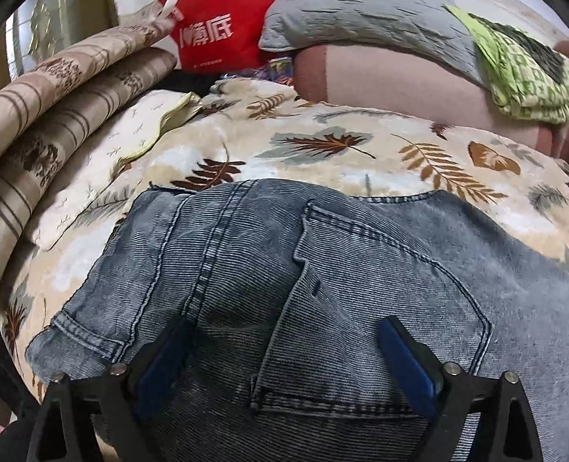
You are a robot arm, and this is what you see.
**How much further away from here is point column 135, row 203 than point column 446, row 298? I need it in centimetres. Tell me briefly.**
Approximately 6.3 centimetres.

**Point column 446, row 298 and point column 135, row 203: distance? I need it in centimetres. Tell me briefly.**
Best guess: 25.0 centimetres.

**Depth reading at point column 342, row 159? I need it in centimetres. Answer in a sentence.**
It's 28.0 centimetres away.

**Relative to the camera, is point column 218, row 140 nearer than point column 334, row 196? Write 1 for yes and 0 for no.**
0

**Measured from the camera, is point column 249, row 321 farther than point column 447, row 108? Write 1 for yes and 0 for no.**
0

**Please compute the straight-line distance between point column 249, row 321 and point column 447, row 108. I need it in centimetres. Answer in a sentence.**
That's roughly 65.0 centimetres.

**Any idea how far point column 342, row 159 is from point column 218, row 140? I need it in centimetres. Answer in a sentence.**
I'd say 16.5 centimetres.

